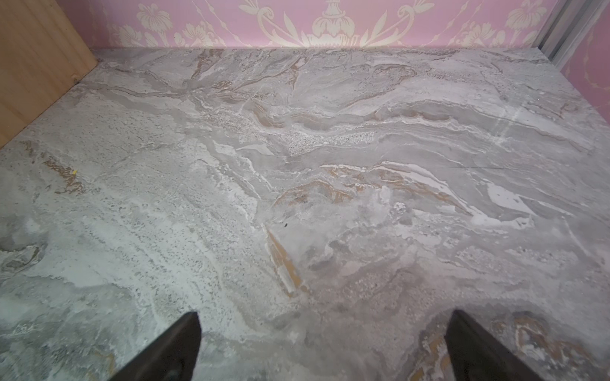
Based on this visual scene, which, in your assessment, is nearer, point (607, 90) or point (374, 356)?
point (374, 356)

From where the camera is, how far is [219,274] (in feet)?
0.610

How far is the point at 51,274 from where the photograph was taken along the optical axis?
19.6cm

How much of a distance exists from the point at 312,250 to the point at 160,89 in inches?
11.23

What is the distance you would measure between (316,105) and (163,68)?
231mm

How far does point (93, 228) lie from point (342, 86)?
0.910ft

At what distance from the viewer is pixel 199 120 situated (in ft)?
0.941

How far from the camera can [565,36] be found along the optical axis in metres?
0.325

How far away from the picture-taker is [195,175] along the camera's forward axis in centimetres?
24.1

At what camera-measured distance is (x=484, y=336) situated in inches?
3.00

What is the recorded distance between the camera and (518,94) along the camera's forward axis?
0.903ft

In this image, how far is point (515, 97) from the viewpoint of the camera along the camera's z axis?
0.272m

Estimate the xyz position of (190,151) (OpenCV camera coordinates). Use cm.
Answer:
(-11.4, -3.7, 25.9)

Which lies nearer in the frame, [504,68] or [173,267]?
[173,267]

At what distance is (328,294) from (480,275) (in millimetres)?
106

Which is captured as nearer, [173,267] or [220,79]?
[173,267]

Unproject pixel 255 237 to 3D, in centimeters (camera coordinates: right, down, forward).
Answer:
(-3.7, 3.4, 20.0)

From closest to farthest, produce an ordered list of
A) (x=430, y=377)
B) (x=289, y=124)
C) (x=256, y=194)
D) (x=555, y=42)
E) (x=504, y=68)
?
1. (x=430, y=377)
2. (x=256, y=194)
3. (x=289, y=124)
4. (x=504, y=68)
5. (x=555, y=42)

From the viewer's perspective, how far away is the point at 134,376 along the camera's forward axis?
69 millimetres

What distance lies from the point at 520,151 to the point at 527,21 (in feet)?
0.840

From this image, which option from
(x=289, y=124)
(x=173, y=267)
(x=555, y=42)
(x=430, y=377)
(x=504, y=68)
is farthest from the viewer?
(x=555, y=42)

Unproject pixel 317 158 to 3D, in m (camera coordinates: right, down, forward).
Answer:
(0.013, -0.029, 0.242)

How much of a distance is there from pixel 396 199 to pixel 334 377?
12.7cm
